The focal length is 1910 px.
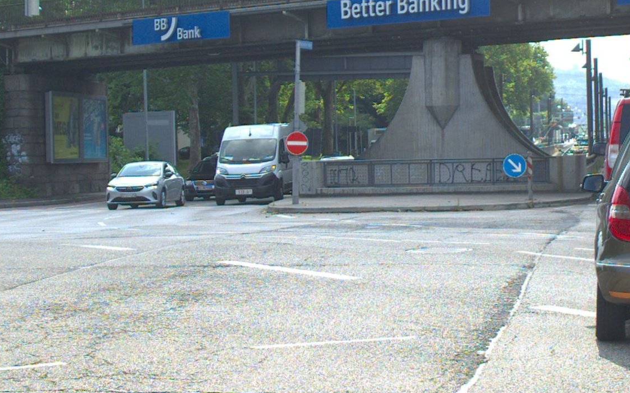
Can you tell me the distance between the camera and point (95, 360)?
13.5 m

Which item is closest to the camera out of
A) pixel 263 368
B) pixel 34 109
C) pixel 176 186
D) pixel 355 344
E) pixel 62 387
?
pixel 62 387

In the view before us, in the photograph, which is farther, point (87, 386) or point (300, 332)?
point (300, 332)

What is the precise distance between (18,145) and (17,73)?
110 inches

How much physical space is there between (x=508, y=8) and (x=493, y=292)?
131 ft

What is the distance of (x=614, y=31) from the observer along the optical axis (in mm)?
62989

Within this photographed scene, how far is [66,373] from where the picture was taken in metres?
12.9

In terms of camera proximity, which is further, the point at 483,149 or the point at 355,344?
the point at 483,149

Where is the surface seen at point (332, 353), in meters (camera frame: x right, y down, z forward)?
(0.12, 1.13, 13.82)

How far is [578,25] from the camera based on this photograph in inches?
2404

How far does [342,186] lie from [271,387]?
45436mm

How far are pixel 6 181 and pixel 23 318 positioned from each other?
56471 millimetres

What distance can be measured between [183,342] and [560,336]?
292 centimetres

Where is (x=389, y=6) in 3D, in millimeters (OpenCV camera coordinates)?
(2364, -5942, 60173)

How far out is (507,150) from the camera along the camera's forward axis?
59.5 metres

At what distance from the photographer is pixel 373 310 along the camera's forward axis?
1670cm

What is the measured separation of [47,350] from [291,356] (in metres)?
1.90

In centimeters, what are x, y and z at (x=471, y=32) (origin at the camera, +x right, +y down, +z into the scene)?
(508, -531, 6194)

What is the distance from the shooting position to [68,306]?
17229 mm

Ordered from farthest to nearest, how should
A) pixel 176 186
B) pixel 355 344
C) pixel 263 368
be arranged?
pixel 176 186 > pixel 355 344 > pixel 263 368

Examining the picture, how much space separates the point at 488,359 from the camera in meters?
13.6

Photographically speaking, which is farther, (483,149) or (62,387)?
(483,149)

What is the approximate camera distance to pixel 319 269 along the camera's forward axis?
20.9 m
